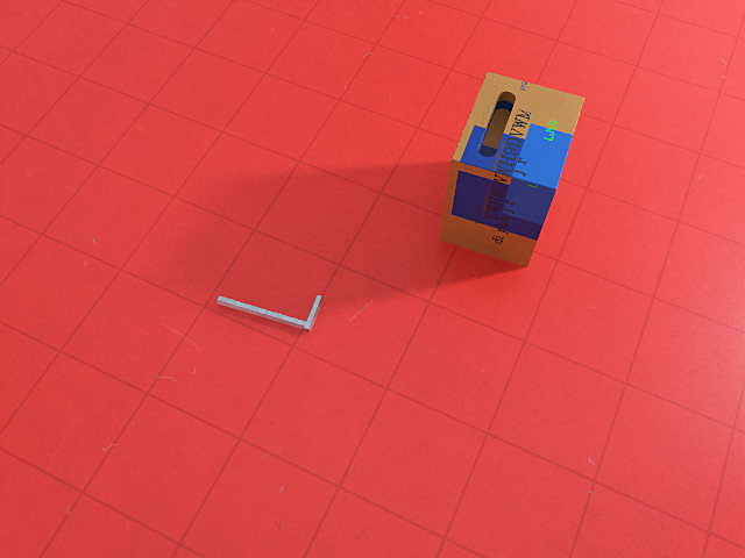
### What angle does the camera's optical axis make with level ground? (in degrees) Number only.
61

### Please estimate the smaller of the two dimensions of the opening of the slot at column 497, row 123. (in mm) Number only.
9

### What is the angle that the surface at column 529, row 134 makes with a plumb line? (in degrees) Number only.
90

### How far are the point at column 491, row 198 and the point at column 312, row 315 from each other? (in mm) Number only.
115

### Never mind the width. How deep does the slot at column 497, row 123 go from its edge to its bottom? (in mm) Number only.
13

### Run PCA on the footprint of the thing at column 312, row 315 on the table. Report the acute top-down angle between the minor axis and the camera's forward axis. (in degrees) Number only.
18

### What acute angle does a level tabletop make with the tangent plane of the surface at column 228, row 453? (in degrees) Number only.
0

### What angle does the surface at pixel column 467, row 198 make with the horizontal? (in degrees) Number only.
90

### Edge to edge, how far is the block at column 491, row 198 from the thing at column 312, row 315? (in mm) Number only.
77

